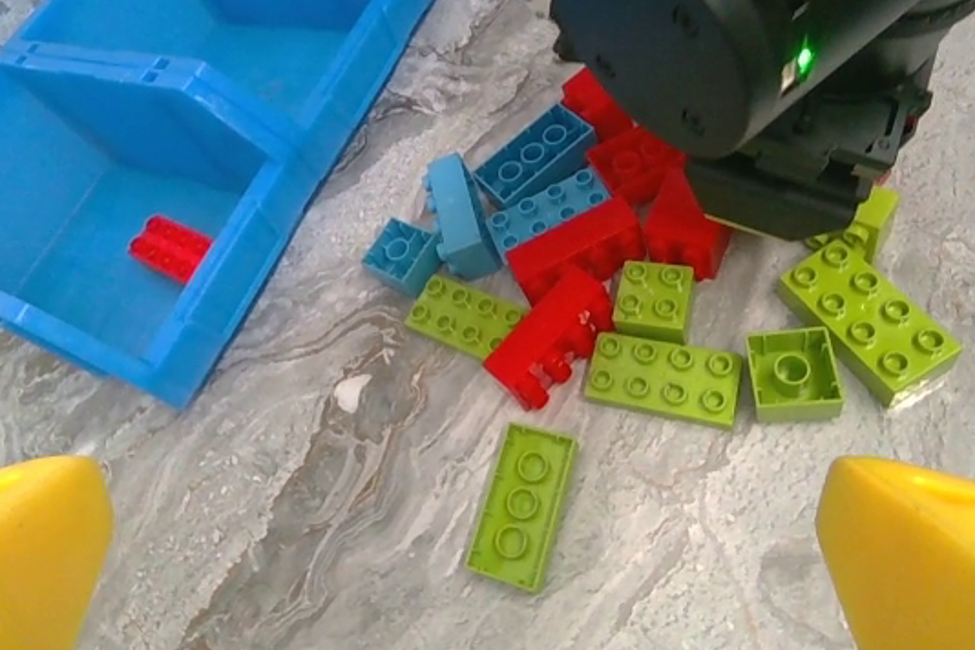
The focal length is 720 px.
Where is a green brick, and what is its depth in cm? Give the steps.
Location: (512, 543)
Opposite edges: (503, 581), (542, 429)
Apparent size = sqrt((542 - 503)**2 + (581 - 429)**2) = 157 px
Real size ~ 6.4 cm
Depth = focal length * real size / apparent size = 720 * 6.4 / 157 = 29.4 cm
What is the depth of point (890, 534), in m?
0.079
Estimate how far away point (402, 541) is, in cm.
32.3
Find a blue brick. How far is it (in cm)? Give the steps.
Location: (548, 146)
Opposite edges: (491, 199), (583, 122)
Apparent size = sqrt((583 - 491)**2 + (199 - 122)**2) = 120 px
Real size ~ 6.7 cm
Depth = focal length * real size / apparent size = 720 * 6.7 / 120 = 40.2 cm
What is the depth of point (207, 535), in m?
0.359
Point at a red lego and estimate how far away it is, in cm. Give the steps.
Location: (534, 360)
Opposite edges: (508, 390), (602, 285)
Apparent size = sqrt((602 - 508)**2 + (390 - 285)**2) = 141 px
Real size ~ 6.3 cm
Depth = focal length * real size / apparent size = 720 * 6.3 / 141 = 32.2 cm
